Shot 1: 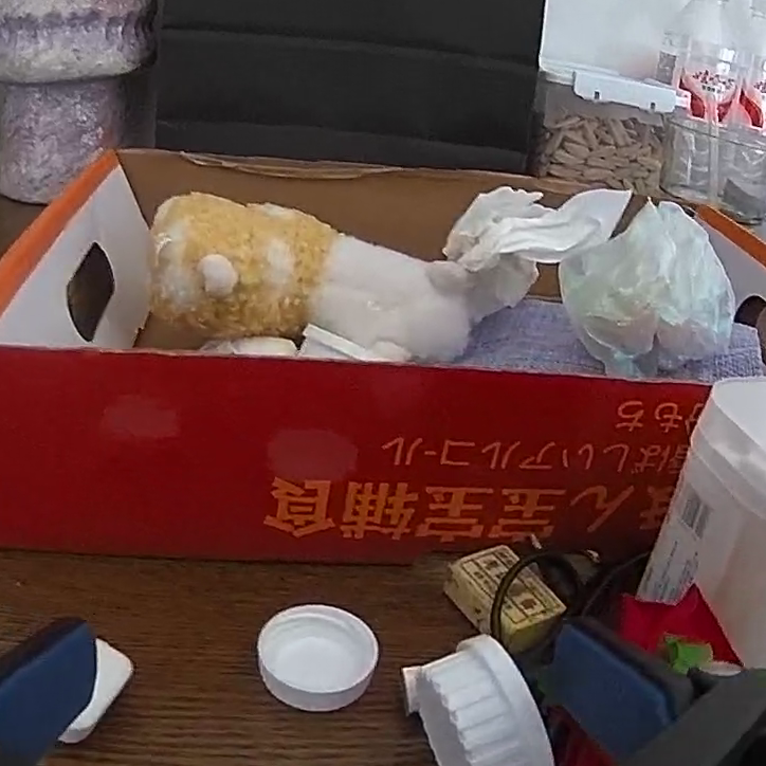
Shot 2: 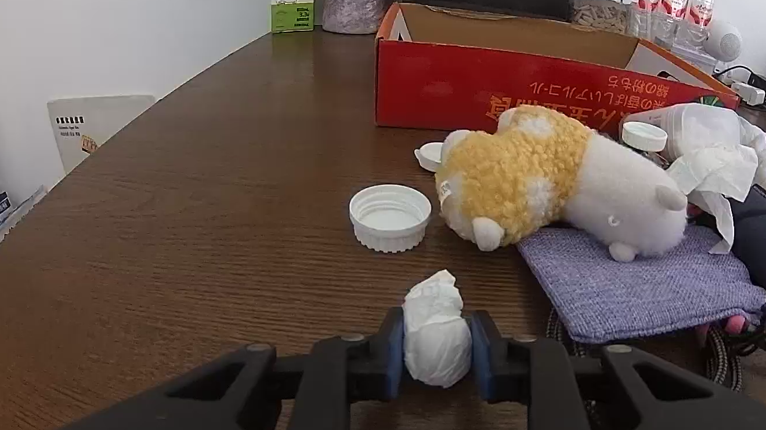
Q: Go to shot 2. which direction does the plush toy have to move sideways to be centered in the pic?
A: left
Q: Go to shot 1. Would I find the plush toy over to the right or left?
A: left
